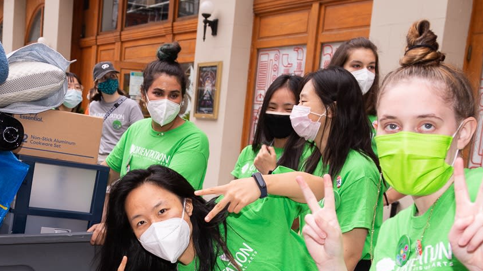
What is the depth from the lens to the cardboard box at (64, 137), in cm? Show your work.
Opposite edges: (15, 117), (101, 129)
Real span across the line of sight ≈ 38.1 cm
Span in pixels = √((101 - 15)² + (129 - 117)²) = 87 px
Focal length ≈ 610 px
Depth = focal length × real span / span in pixels = 610 × 38.1 / 87 = 267.1 cm
